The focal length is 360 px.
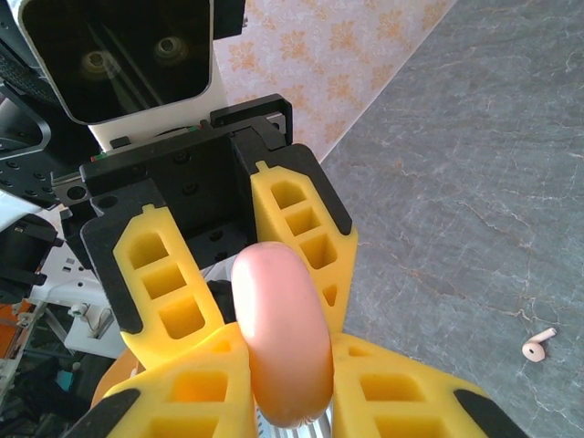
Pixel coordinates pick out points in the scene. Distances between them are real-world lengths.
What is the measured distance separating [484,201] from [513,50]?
0.724 ft

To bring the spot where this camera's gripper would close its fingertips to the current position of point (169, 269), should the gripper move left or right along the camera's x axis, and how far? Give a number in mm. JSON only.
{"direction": "left", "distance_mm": 37}

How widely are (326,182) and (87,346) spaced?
5.315ft

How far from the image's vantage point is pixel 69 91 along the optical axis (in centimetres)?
9.1

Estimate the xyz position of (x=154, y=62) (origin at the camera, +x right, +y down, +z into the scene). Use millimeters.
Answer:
(-38, -41, 96)

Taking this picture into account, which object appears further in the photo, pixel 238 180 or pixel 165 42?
pixel 238 180

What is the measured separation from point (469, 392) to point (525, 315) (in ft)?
1.06

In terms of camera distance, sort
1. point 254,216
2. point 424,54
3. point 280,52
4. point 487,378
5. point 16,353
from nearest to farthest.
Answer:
point 254,216 < point 487,378 < point 424,54 < point 280,52 < point 16,353

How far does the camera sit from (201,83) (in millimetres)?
110

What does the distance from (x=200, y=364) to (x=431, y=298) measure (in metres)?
0.38

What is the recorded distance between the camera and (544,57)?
42.5 cm

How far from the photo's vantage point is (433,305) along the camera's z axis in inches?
15.60

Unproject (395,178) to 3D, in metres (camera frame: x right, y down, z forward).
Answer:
(0.148, -0.056, 0.529)

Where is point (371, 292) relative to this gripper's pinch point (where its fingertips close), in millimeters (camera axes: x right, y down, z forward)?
(100, 66, 377)

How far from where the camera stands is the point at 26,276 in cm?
39.3

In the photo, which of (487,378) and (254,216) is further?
(487,378)

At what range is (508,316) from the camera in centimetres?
33.5

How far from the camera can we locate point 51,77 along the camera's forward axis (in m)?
0.09

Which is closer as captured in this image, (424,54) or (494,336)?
(494,336)

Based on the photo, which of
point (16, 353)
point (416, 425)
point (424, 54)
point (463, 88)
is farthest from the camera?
point (16, 353)

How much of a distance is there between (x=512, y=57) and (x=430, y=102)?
4.61 inches

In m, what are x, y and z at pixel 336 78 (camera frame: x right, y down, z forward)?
(0.080, -0.272, 0.702)

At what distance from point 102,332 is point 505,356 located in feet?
4.63

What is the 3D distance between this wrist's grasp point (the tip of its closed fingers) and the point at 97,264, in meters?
0.06

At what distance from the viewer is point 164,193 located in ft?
0.44

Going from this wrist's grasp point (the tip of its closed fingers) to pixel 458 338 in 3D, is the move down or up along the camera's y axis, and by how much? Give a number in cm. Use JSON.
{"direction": "down", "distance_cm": 9.0}

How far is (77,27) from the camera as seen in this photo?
78 millimetres
